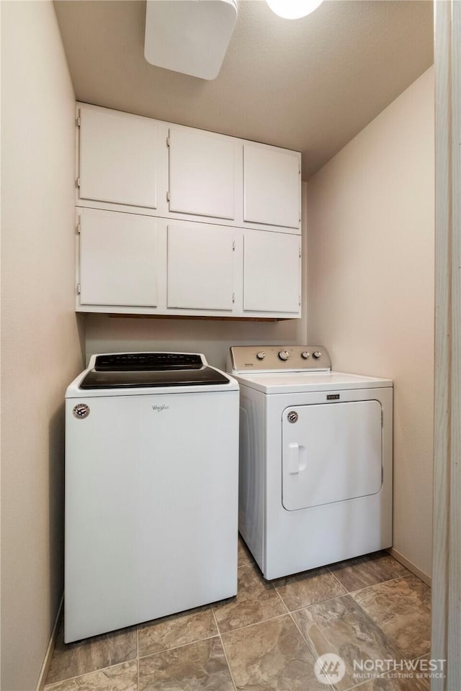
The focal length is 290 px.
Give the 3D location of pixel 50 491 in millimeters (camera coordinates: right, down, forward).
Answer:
(-704, 574, 1130)

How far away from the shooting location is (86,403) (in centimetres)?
112

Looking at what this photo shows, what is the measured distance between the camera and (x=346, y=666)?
41.1 inches

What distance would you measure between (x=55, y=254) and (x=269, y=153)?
1540 mm

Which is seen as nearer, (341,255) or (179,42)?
(179,42)

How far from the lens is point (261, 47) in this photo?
1.31m

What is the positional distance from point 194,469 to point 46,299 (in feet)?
2.94

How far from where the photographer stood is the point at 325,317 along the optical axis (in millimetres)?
2234

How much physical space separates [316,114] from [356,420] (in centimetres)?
178

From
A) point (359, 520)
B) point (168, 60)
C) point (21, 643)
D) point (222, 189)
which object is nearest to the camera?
point (21, 643)

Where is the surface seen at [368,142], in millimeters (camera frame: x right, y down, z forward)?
(859, -1263, 1797)

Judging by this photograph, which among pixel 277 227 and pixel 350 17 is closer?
pixel 350 17

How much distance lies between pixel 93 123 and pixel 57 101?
0.43 metres

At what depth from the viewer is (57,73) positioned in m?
1.22

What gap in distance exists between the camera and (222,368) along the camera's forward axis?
2.26 m

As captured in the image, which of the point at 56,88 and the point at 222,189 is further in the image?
the point at 222,189

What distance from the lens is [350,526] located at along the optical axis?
60.1 inches

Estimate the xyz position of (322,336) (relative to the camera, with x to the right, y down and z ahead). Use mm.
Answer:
(726, -71, 2279)

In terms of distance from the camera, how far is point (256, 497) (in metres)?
1.47

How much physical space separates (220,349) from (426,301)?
4.45 ft

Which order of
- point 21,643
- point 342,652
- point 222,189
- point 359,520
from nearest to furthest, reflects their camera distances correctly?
point 21,643
point 342,652
point 359,520
point 222,189

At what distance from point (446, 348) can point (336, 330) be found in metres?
1.41

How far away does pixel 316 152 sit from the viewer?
2.08 m
